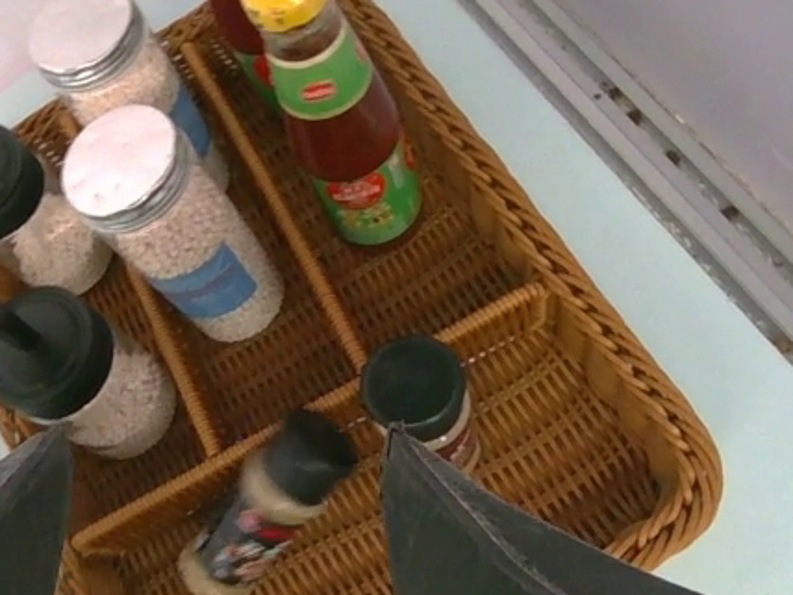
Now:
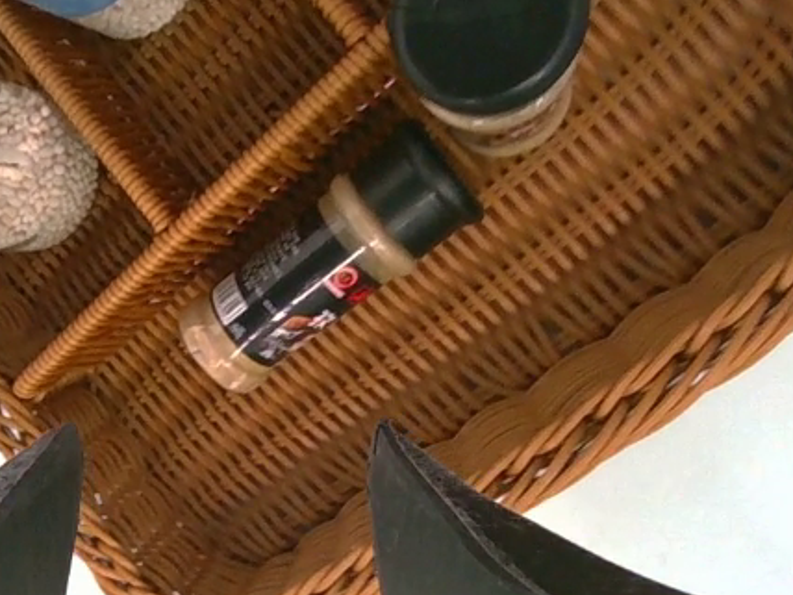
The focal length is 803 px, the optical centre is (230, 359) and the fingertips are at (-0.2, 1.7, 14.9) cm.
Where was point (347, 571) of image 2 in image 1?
out of view
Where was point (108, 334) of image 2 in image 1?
[145, 526]
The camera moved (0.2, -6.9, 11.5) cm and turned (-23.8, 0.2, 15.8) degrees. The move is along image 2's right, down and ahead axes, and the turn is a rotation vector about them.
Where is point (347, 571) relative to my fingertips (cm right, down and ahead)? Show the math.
Same point in image 1: out of view, so can't triangulate
Depth by eye ≈ 25.8 cm
Right of the camera = (x - centre x) * depth / focal length = (347 - 230) * 25.8 / 803 = 3.8 cm
Down from the camera = (y - centre y) * depth / focal length = (571 - 359) * 25.8 / 803 = 6.8 cm
Offset = (right, down, depth) - fingertips = (3.8, 6.8, 25.8) - (-0.2, 1.7, 14.9) = (4.0, 5.1, 10.9) cm
If I closed now, would that point be between the fingertips? no
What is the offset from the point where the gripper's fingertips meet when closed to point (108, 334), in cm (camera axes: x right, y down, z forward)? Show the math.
Same point in image 1: (145, 526)
Lens distortion: small
With the camera's turn undone = (145, 526) rotated by (23.8, -0.2, -15.8) degrees = (145, 209)
Shift in y = 209 - 334 = -125 px
Pixels from centre = 209 - 359 = -150 px
Depth = (focal length * move down - pixels from centre * move ahead) / shift = (803 * (-6.9) - (-150) * 11.5) / (-125) = (-5540.7 - (-1725)) / (-125) = -3815.7 / (-125) = 30.5 cm
Right of the camera = (x - centre x) * depth / focal length = (108 - 230) * 30.5 / 803 = -4.6 cm
Down from the camera = (y - centre y) * depth / focal length = (334 - 359) * 30.5 / 803 = -0.9 cm
Offset = (right, down, depth) - fingertips = (-4.6, -0.9, 30.5) - (-0.2, 1.7, 14.9) = (-4.4, -2.6, 15.6) cm
If I closed now, would that point be between the fingertips? no
